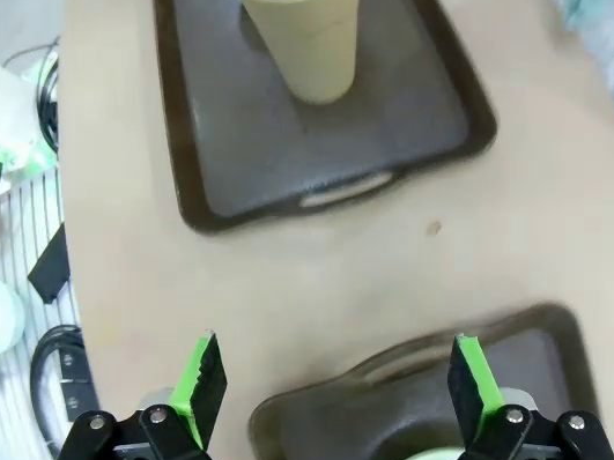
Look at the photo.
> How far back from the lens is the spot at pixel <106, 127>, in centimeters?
41.3
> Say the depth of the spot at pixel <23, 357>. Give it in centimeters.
54.1
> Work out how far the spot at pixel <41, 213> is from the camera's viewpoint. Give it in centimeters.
57.7
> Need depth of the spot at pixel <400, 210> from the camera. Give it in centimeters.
34.6
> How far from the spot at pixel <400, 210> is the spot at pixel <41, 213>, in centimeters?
55.4
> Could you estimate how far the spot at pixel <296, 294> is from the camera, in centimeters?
34.9
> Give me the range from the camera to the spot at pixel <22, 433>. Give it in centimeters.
52.1
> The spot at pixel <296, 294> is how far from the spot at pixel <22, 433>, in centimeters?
56.9
